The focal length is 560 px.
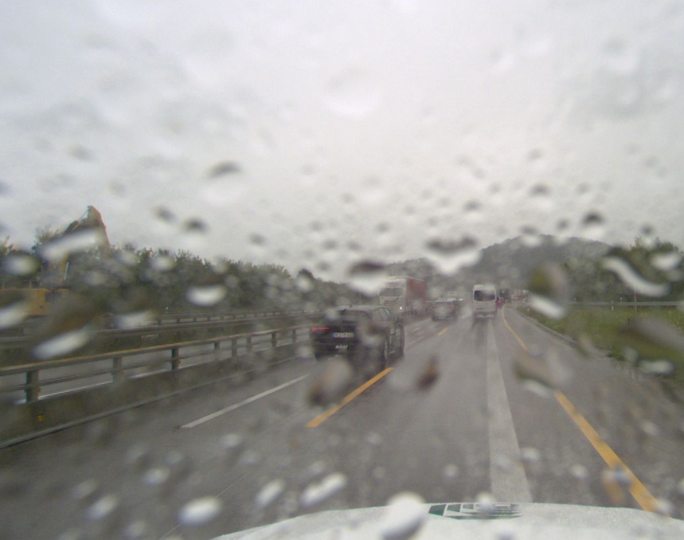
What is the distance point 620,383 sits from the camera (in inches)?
347

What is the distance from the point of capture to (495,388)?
9.02 meters

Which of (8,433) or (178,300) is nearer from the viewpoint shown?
(8,433)

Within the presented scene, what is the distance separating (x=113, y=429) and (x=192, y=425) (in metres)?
1.73

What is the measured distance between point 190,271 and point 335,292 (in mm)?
67448

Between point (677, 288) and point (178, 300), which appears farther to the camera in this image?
point (178, 300)

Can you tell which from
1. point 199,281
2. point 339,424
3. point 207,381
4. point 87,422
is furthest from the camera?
point 199,281

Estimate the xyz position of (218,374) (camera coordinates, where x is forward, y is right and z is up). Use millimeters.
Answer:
(11686, -2274, -2054)

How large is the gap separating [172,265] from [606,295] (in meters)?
56.9

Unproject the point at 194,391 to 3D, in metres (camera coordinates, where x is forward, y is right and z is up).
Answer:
(10.61, -2.46, -2.15)

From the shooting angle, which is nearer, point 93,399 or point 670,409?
point 670,409

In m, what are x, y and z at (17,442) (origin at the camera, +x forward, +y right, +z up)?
(7.26, -3.54, -1.96)

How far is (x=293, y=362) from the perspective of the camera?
43.9 feet

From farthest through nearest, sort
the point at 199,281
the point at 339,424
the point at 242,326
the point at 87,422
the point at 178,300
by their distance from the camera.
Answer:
1. the point at 199,281
2. the point at 178,300
3. the point at 242,326
4. the point at 339,424
5. the point at 87,422

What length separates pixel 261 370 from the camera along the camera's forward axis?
13.1 m

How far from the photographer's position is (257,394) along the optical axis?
9.58 meters

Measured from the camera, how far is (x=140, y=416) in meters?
8.43

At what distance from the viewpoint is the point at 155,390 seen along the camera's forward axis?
9662mm

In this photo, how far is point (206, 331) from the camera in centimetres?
2844

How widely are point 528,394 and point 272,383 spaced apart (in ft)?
16.5

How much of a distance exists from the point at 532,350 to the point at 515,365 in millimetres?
3775

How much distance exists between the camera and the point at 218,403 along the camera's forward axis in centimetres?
910

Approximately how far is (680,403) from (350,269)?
793cm
